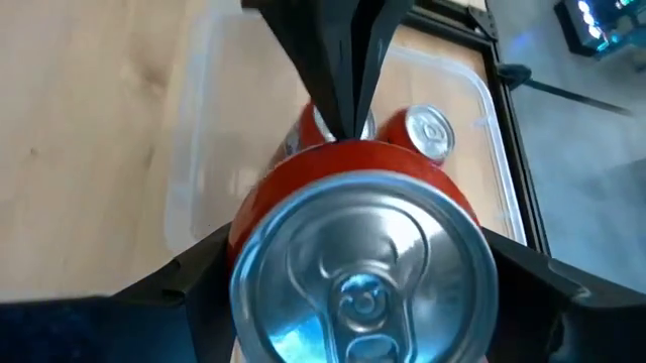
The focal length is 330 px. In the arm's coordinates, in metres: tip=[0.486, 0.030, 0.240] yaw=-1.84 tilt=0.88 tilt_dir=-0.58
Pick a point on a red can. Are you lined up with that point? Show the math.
Red can: pixel (360, 253)
Spot straight below the gripper: (353, 236)
Offset right in the image ~ -0.010 m, after correcting for the viewing angle (in raw pixels, the point is right of the landing spot)
Offset up in the image ~ -0.012 m
Image right, in the arm's axes = (cos(yaw), sin(yaw)) = (cos(-1.84), sin(-1.84)) = (-0.266, -0.964)
Image up, in the arm's axes = (-sin(yaw), cos(yaw)) = (0.964, -0.266)
Move = offset right * image right + offset up * image up = -0.010 * (-0.266, -0.964) + (-0.012) * (0.964, -0.266) = (-0.009, 0.013) m
Target = tip + move = (0.486, 0.030) + (-0.009, 0.013) = (0.477, 0.043) m
Length of the move = sqrt((-0.009)**2 + 0.013**2) = 0.016 m
Lined up (within 0.02 m)? 0.016 < 0.02, so yes
